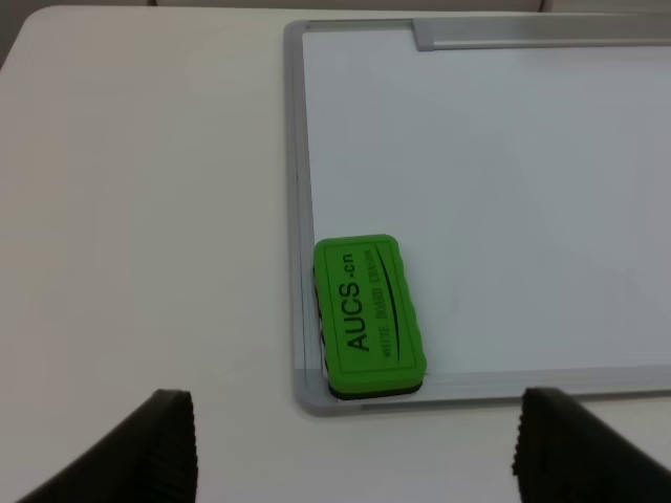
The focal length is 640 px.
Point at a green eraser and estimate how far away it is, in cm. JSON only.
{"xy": [367, 314], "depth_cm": 39.0}
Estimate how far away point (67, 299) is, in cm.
41.8
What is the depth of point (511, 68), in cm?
57.3
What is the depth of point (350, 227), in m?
0.458
